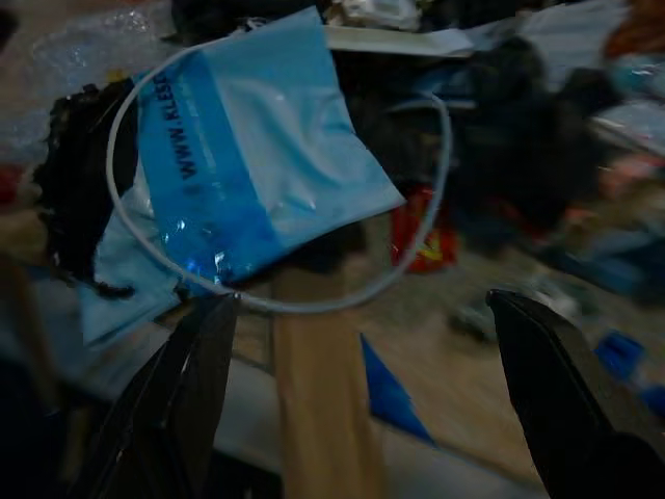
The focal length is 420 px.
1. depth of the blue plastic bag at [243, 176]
0.246 m
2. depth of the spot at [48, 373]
0.844 m
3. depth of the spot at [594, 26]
0.362 m
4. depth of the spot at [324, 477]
0.161 m
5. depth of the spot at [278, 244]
0.224 m
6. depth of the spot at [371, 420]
0.180 m
